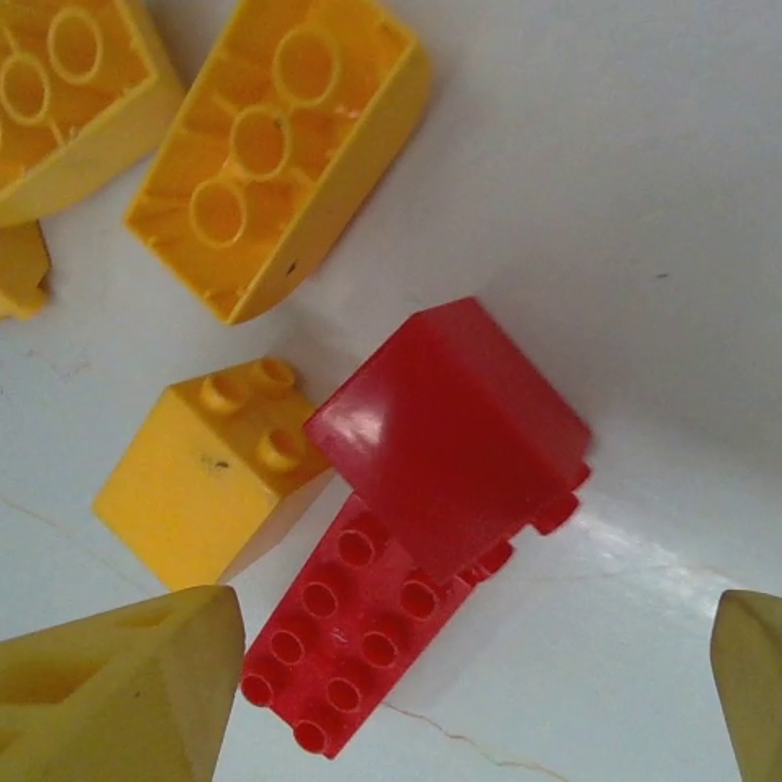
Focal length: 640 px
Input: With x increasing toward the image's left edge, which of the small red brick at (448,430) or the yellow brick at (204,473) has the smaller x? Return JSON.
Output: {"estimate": "the small red brick"}
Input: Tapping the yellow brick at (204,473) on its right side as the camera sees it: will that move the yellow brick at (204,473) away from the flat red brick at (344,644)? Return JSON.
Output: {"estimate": "yes"}
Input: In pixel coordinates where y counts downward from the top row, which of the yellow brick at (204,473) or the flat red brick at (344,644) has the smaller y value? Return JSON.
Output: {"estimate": "the yellow brick"}
